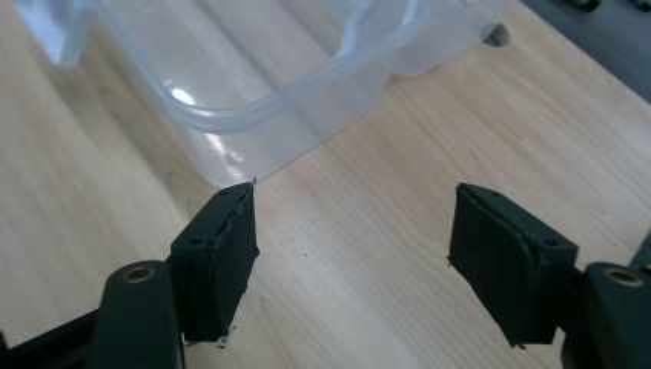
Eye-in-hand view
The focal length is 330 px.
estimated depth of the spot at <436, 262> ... 26 centimeters
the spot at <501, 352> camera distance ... 24 centimeters
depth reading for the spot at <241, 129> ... 17 centimeters
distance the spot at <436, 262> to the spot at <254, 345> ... 15 centimeters
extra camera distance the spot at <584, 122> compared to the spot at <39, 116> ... 10 centimeters
